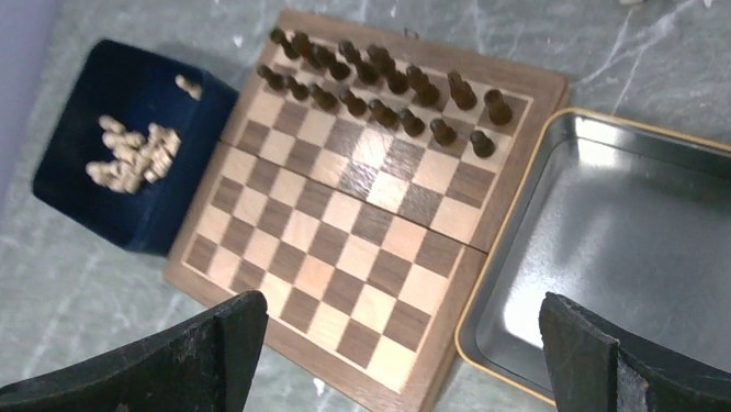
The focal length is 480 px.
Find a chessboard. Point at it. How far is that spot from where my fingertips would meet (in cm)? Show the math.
Where the fingertips would meet: pixel (401, 307), depth ≈ 14.9 cm
Chessboard: pixel (364, 175), depth ≈ 39.4 cm
Ahead = object depth − fingertip depth = 39.4 − 14.9 = 24.5 cm
Right of the fingertips ≈ -4.0 cm
Down from the fingertips ≈ -7.8 cm
Total distance = √(ahead² + right² + down²) = √(24.5² + (-4.0)² + (-7.8)²) = 26.0 cm
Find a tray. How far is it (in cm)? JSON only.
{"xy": [690, 233], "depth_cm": 32.4}
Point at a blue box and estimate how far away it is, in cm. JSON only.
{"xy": [125, 89], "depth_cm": 54.3}
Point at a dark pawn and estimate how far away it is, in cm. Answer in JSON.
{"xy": [484, 147], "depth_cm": 34.9}
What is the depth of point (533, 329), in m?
0.35
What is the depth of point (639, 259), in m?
0.33
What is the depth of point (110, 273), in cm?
51.5
